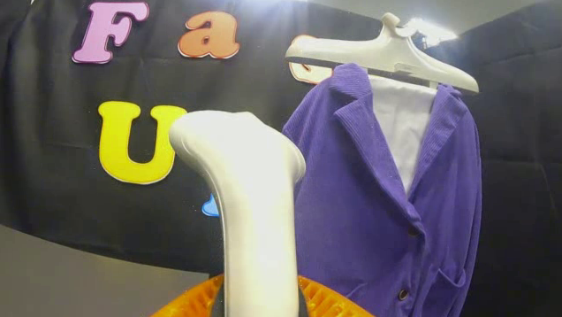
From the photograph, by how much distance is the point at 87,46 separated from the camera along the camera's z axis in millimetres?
823

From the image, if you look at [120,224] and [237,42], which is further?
[237,42]

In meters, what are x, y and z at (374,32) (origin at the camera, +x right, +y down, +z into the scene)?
(0.441, -0.661, 1.176)

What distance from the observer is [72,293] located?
292 millimetres

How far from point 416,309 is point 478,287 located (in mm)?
591

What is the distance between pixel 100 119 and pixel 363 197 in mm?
869

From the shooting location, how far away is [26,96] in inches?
28.54

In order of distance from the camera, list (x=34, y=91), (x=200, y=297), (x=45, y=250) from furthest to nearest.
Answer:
(x=34, y=91), (x=45, y=250), (x=200, y=297)

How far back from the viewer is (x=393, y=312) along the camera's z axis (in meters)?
0.378

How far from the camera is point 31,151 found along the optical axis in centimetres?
72.8

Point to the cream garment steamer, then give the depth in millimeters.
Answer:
(253,249), 111 millimeters

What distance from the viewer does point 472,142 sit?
44.1cm

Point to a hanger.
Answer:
(385,55)

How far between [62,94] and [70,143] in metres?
0.213

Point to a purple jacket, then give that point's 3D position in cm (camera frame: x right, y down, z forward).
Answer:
[385, 212], at (15.3, 8.9, 39.6)

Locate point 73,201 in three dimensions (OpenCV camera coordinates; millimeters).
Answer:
(-685, 169, 778)

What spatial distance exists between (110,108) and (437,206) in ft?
3.208

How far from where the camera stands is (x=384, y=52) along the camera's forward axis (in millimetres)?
461

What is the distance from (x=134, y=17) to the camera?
2.934ft

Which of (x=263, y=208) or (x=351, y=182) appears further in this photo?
(x=351, y=182)
